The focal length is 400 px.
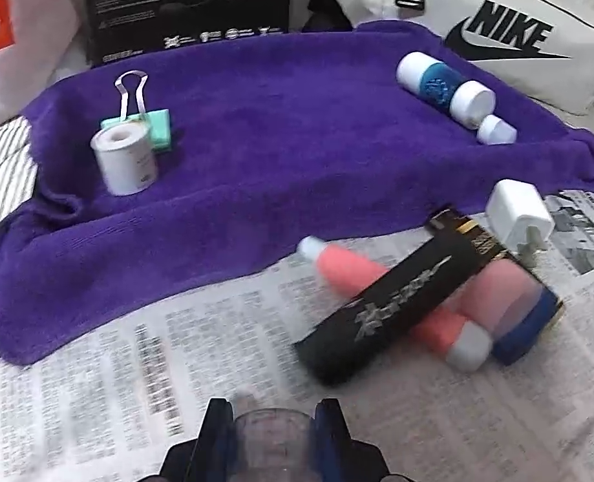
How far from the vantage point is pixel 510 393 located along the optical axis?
128 mm

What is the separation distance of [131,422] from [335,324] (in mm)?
78

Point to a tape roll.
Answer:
(124,161)

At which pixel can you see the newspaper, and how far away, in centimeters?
(85, 411), 11.7 centimeters

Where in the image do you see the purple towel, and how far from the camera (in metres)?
[247,197], 0.148 metres

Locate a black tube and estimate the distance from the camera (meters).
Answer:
[389,307], 0.133 meters

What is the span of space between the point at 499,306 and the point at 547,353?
3.7 centimetres

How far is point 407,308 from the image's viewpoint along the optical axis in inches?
5.24

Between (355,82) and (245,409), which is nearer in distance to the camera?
(245,409)

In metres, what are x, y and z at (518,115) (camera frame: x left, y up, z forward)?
(-0.171, 0.105, 0.266)

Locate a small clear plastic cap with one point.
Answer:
[271, 459]

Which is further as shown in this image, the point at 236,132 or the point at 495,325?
the point at 236,132

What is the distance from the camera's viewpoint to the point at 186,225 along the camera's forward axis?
0.468ft

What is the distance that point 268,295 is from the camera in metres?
0.159

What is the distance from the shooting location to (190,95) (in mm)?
282

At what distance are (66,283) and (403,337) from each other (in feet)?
0.426

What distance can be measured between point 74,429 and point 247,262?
0.307 feet

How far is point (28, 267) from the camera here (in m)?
0.120

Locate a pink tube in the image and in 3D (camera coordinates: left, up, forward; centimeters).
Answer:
(344, 271), at (-1.9, -1.2, 15.7)

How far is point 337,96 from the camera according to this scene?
28.9cm

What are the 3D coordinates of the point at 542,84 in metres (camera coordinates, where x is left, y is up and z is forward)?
(-0.269, 0.185, 0.355)

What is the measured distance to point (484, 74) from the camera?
29.2cm

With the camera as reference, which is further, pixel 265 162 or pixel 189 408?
pixel 265 162
